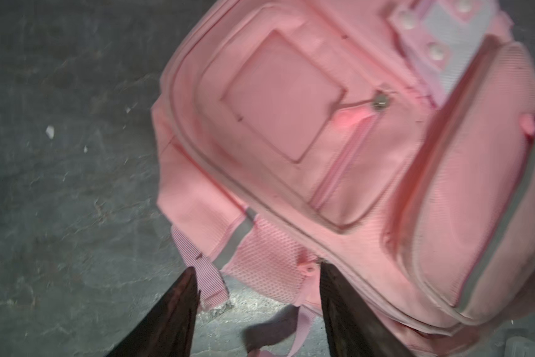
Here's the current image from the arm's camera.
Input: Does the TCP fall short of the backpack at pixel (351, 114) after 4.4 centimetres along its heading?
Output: Yes
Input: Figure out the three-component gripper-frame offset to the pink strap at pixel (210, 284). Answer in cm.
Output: left 5.3; down 11.8; forward 8.2
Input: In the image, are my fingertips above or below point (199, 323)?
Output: Above
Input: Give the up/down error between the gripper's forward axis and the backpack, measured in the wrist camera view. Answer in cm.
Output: up 4.5
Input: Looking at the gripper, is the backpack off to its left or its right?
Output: right
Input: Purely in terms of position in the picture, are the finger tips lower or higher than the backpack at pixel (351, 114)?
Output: Lower
